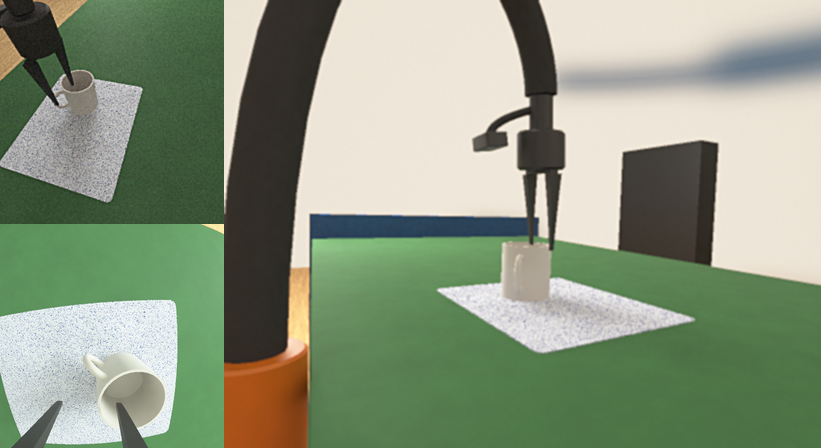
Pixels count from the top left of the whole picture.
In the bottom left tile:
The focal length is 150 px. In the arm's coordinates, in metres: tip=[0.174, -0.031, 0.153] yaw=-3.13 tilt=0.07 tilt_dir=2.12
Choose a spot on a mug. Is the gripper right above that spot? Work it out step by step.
Mug: at (127, 388)
Where the gripper would land: (90, 376)
Offset right in the picture: about 0.067 m
Offset up in the picture: about -0.024 m
Picture right, in the arm's axes = (cos(yaw), sin(yaw)) = (cos(-3.13), sin(-3.13)) = (-1.000, -0.012)
Picture up, in the arm's axes = (-sin(yaw), cos(yaw)) = (0.012, -1.000)
Move = offset right * picture right + offset up * picture up = 0.067 * (-1.000, -0.012) + (-0.024) * (0.012, -1.000) = (-0.067, 0.023) m
Goal = tip + move = (0.174, -0.031) + (-0.067, 0.023) = (0.107, -0.008) m
Length of the move = sqrt((-0.067)^2 + 0.023^2) = 0.071 m
Lined up (within 0.02 m)? 0.071 >= 0.02, so no
